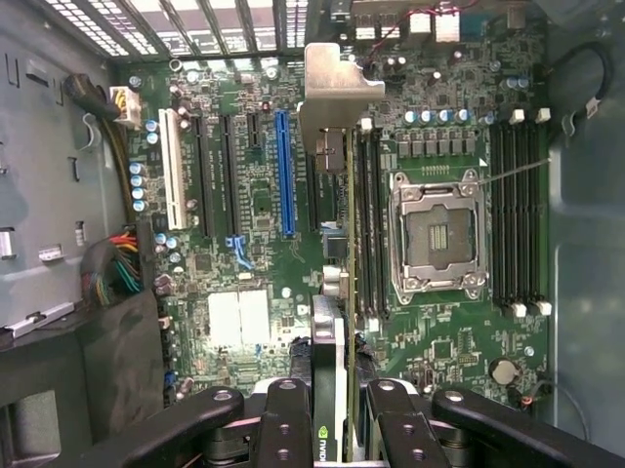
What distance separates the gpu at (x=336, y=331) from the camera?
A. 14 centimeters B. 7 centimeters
A.

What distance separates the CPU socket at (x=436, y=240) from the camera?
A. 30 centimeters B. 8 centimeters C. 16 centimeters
A.

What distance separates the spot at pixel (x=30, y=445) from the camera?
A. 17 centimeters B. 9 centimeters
A.

